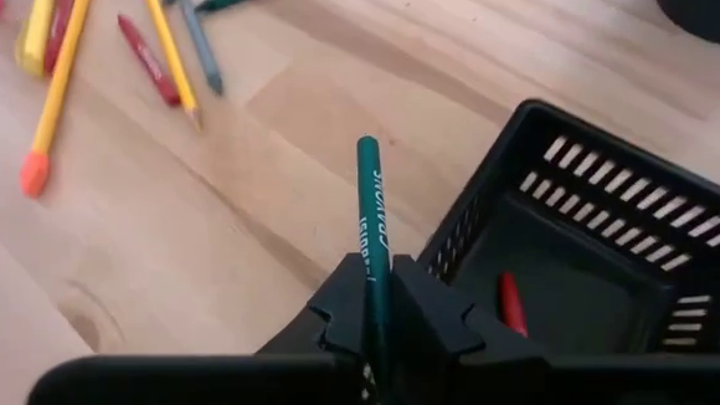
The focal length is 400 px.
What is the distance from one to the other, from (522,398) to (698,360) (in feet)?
0.054

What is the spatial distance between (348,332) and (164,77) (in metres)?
0.228

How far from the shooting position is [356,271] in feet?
0.306

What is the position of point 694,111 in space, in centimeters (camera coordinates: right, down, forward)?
(18.7, -5.1, 23.2)

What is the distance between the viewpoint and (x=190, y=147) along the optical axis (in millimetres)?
222

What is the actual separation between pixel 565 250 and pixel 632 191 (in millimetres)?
40

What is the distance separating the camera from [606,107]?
0.765 ft

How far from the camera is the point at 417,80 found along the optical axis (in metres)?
0.241

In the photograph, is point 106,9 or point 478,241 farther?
point 106,9

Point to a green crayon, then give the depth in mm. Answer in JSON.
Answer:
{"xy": [371, 224], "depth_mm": 111}

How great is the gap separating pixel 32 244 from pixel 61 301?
37mm

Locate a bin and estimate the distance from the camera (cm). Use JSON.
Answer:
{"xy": [595, 242], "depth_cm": 19.5}

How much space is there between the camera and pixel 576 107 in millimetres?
233

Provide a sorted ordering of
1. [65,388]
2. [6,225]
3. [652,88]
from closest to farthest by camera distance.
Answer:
1. [65,388]
2. [6,225]
3. [652,88]

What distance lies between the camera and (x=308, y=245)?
0.198 m

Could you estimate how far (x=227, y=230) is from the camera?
202 mm

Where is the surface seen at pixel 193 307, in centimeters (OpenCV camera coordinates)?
(-7.8, 4.9, 18.6)

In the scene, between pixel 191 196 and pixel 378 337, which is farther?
pixel 191 196

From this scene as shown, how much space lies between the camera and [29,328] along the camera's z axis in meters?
0.181
